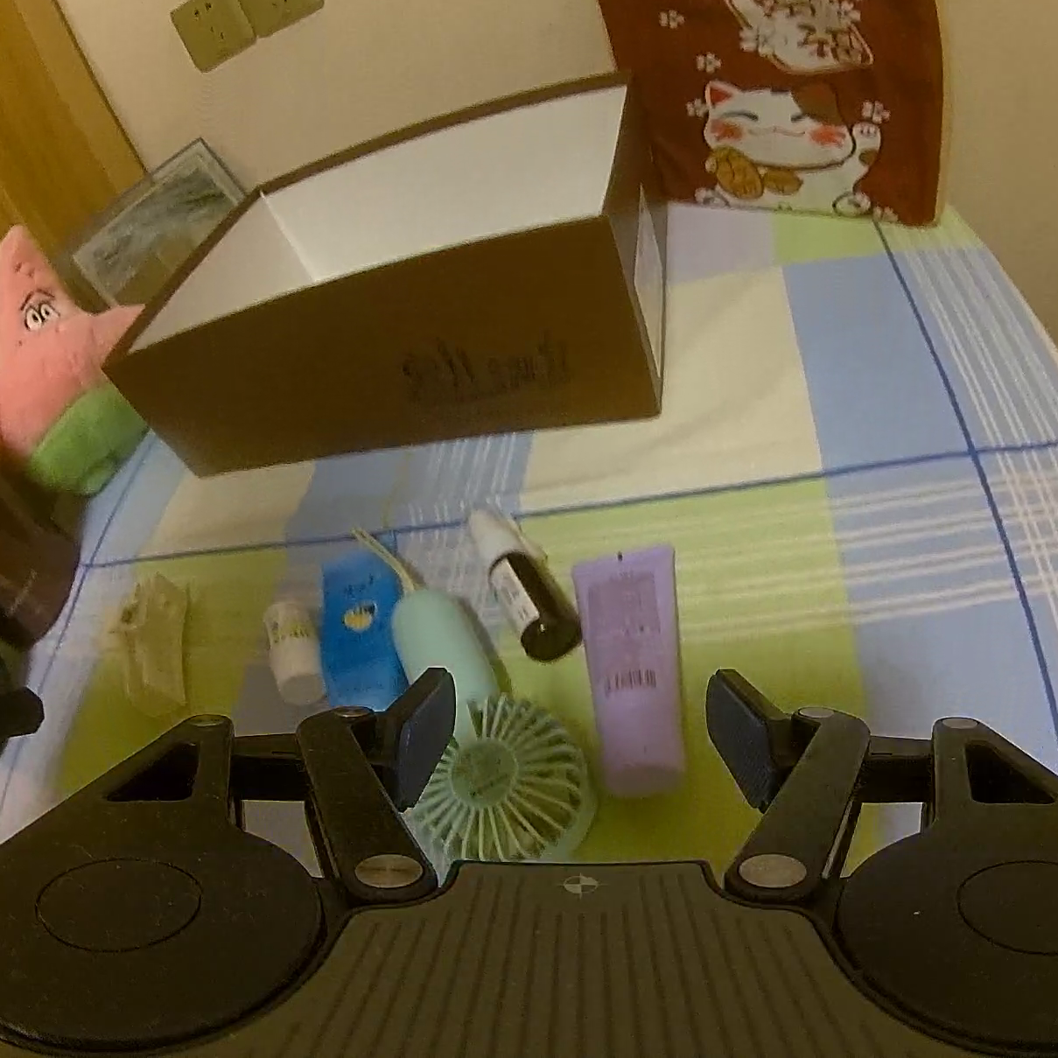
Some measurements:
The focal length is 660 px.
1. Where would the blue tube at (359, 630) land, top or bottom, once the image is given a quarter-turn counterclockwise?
bottom
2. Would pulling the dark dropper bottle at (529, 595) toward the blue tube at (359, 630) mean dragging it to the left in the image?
yes
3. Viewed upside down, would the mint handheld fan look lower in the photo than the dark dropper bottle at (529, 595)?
no
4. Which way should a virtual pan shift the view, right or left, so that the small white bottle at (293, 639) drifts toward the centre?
left
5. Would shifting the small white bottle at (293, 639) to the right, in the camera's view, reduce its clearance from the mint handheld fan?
yes
